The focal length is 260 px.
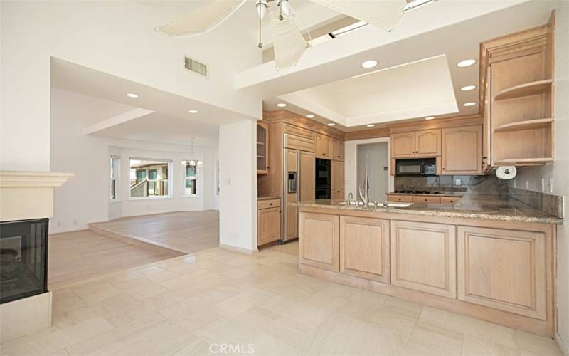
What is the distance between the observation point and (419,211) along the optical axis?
7.96ft

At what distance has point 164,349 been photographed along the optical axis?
6.06 feet

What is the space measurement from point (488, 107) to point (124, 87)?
367 centimetres

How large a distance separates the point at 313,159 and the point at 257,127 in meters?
1.45

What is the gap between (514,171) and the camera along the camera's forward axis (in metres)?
2.88

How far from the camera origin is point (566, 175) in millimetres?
1771

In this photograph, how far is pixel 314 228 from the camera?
3188 millimetres

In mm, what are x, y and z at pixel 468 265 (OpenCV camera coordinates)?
(1577, 747, 2262)

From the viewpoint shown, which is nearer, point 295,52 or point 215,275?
point 295,52

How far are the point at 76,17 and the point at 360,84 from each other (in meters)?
4.41

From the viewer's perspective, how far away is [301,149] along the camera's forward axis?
520 cm

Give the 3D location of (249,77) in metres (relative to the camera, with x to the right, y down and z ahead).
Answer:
(-0.49, -1.39, 3.66)

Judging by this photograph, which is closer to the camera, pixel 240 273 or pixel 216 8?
pixel 216 8

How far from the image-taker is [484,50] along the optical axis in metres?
2.46

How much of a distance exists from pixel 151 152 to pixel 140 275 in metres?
6.60

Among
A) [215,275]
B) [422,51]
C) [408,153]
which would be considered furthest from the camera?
[408,153]

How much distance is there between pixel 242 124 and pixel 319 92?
1888mm

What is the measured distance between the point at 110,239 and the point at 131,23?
4664 millimetres

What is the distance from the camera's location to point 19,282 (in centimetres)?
202

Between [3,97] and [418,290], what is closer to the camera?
[3,97]

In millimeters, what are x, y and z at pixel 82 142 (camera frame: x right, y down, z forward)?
(-5206, -927, 6809)

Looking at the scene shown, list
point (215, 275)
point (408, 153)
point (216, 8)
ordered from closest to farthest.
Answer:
1. point (216, 8)
2. point (215, 275)
3. point (408, 153)

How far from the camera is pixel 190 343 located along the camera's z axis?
1.92m
